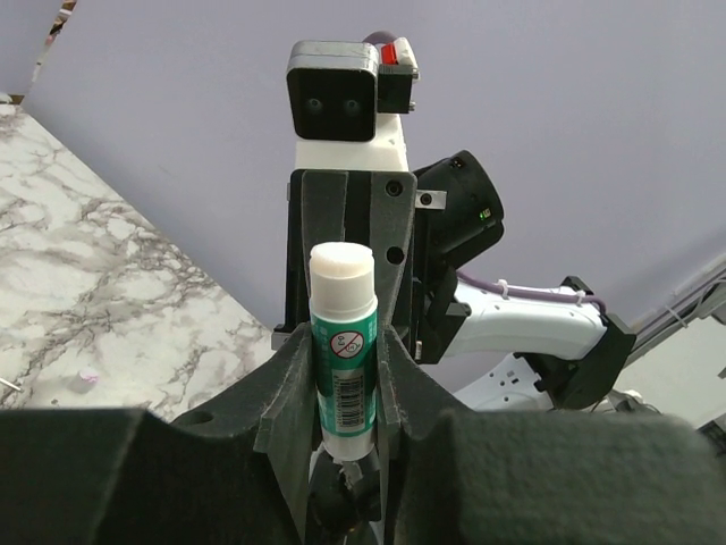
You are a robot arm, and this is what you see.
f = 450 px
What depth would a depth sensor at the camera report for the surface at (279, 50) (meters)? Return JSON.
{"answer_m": 0.695}
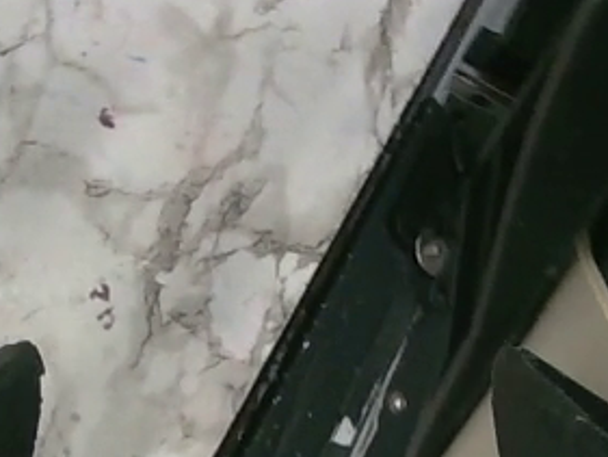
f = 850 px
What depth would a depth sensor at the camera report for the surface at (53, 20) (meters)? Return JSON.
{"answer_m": 0.376}
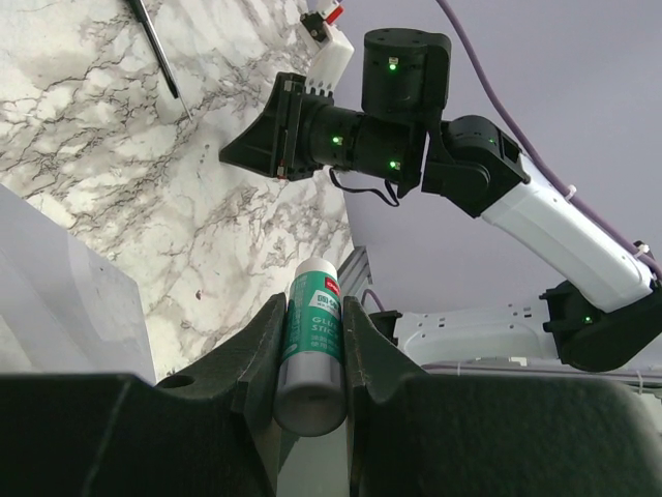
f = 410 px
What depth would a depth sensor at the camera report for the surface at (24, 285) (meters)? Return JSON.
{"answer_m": 0.255}
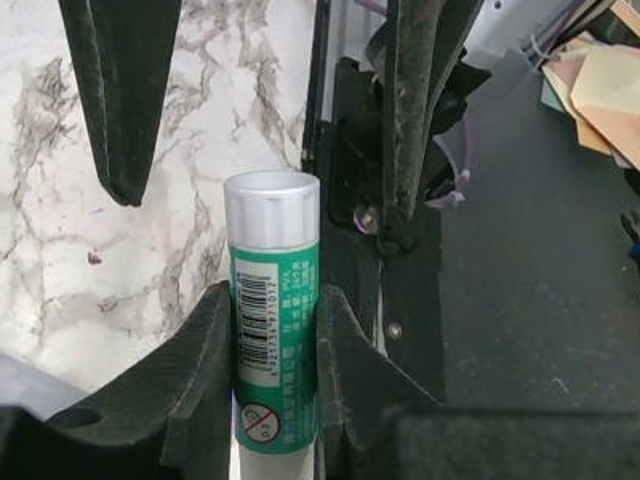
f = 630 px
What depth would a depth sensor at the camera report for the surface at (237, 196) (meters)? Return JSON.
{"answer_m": 0.131}
